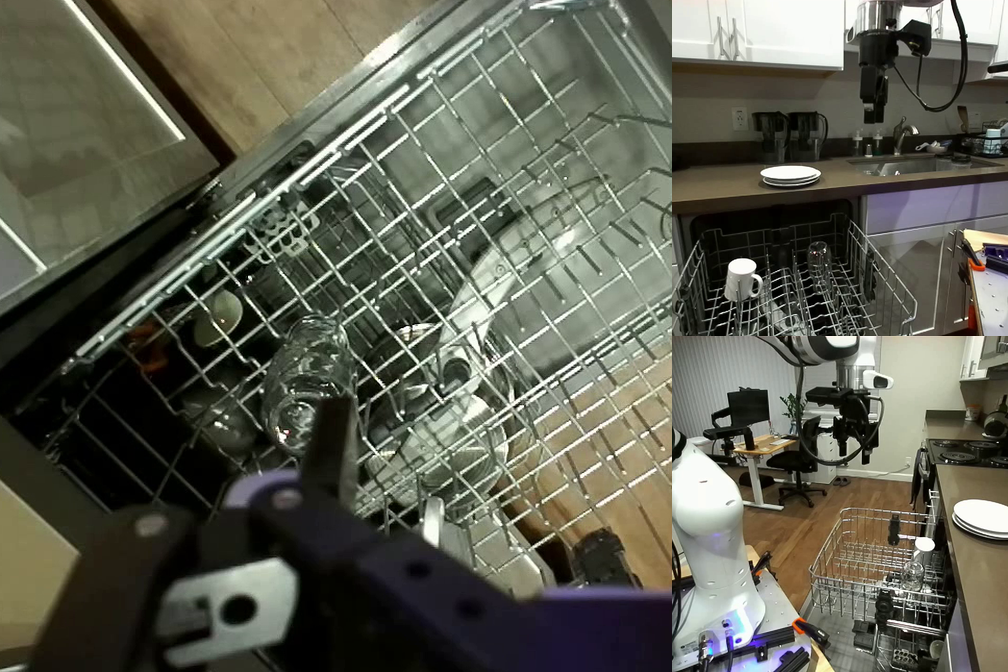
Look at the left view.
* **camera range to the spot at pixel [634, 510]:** 1.46 m
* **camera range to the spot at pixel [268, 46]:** 1.23 m
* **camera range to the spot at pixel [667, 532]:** 1.48 m
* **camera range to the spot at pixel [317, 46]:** 1.22 m
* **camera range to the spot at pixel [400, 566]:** 0.09 m
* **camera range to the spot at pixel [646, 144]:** 1.03 m
